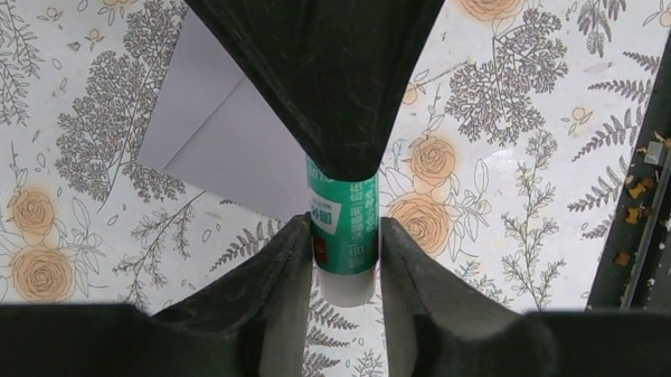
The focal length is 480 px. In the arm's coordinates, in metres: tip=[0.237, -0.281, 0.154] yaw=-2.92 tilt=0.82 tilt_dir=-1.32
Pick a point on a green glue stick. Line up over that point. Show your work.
Green glue stick: at (345, 207)
Spot straight below the gripper: (345, 227)
Gap right in the picture ≈ 0.001 m
Gap up in the picture ≈ 0.009 m
Picture right, in the arm's axes = (cos(yaw), sin(yaw)) = (cos(-2.92), sin(-2.92)) = (-0.976, -0.220)
Picture up, in the arm's axes = (-sin(yaw), cos(yaw)) = (0.220, -0.976)
Move = gap right × picture right + gap up × picture up = 0.001 × (-0.976, -0.220) + 0.009 × (0.220, -0.976) = (0.001, -0.009) m
Target = tip + move = (0.237, -0.281) + (0.001, -0.009) = (0.238, -0.290) m
Length of the move = √(0.001² + (-0.009)²) = 0.009 m
Already lined up (within 0.02 m)? 0.009 < 0.02, so yes
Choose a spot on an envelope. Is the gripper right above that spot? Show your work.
Envelope: at (219, 142)
Spot straight below the gripper: (345, 227)
Gap right in the picture ≈ -0.081 m
Gap up in the picture ≈ 0.026 m
Picture right, in the arm's axes = (cos(yaw), sin(yaw)) = (cos(-2.92), sin(-2.92)) = (-0.976, -0.220)
Picture up, in the arm's axes = (-sin(yaw), cos(yaw)) = (0.220, -0.976)
Move = gap right × picture right + gap up × picture up = -0.081 × (-0.976, -0.220) + 0.026 × (0.220, -0.976) = (0.085, -0.008) m
Target = tip + move = (0.237, -0.281) + (0.085, -0.008) = (0.322, -0.289) m
Length of the move = √(0.085² + (-0.008)²) = 0.085 m
Lined up (within 0.02 m)? 0.085 ≥ 0.02, so no
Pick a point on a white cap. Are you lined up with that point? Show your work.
White cap: at (348, 291)
Spot straight below the gripper: (345, 227)
Gap right in the picture ≈ 0.001 m
Gap up in the picture ≈ -0.018 m
Picture right, in the arm's axes = (cos(yaw), sin(yaw)) = (cos(-2.92), sin(-2.92)) = (-0.976, -0.220)
Picture up, in the arm's axes = (-sin(yaw), cos(yaw)) = (0.220, -0.976)
Move = gap right × picture right + gap up × picture up = 0.001 × (-0.976, -0.220) + (-0.018) × (0.220, -0.976) = (-0.005, 0.017) m
Target = tip + move = (0.237, -0.281) + (-0.005, 0.017) = (0.232, -0.264) m
Length of the move = √((-0.005)² + 0.017²) = 0.018 m
Lined up (within 0.02 m)? 0.018 < 0.02, so yes
